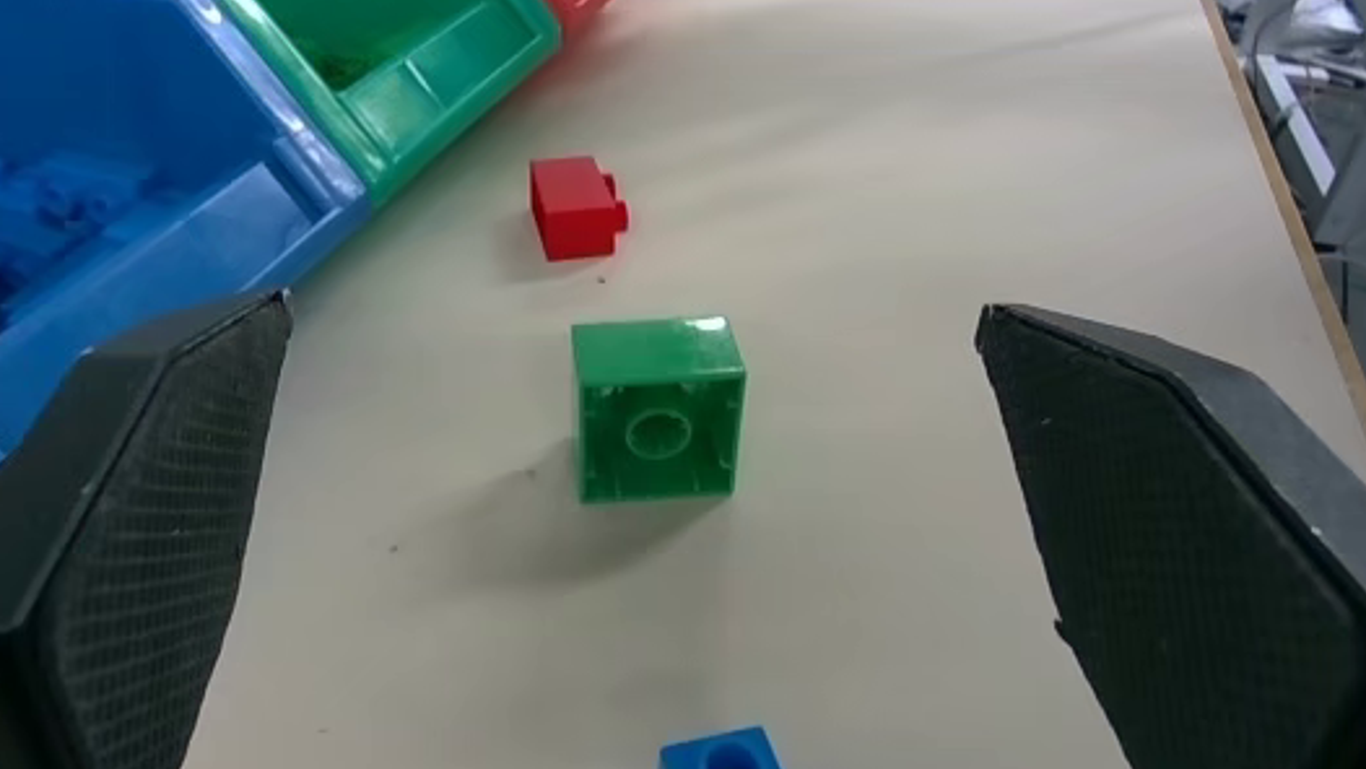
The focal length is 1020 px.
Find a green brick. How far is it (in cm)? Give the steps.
Pixel: (658, 419)
Edges: (655, 320), (665, 496)
Span in the image = √((665 - 655)² + (496 - 320)²) = 176 px
True span ≈ 3.6 cm
Distance from the camera = focal length × true span / span in the image = 1020 × 3.6 / 176 = 20.9 cm
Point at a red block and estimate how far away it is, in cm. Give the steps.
Pixel: (577, 209)
Edges: (534, 212), (624, 202)
Span in the image = √((624 - 534)² + (212 - 202)²) = 91 px
True span ≈ 2.5 cm
Distance from the camera = focal length × true span / span in the image = 1020 × 2.5 / 91 = 28.0 cm
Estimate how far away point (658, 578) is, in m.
0.192
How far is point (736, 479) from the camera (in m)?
0.212
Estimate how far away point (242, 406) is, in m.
0.087
